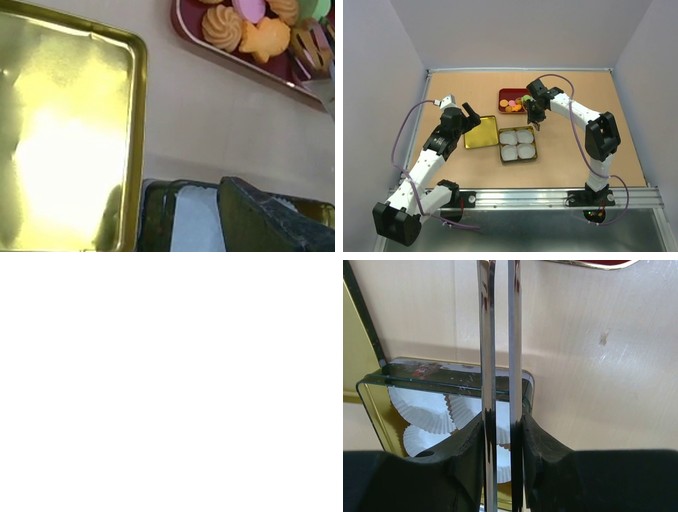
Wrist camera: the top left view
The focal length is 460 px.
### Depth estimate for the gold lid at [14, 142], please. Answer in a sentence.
Along the camera's viewing axis, the gold lid at [14, 142] is 305 millimeters out.

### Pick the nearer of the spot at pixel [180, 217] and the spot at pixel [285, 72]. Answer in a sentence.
Of the spot at pixel [180, 217] and the spot at pixel [285, 72], the shallower in depth is the spot at pixel [180, 217].

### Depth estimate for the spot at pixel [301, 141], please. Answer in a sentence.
Seen from the camera, the spot at pixel [301, 141] lies at a depth of 459 millimeters.

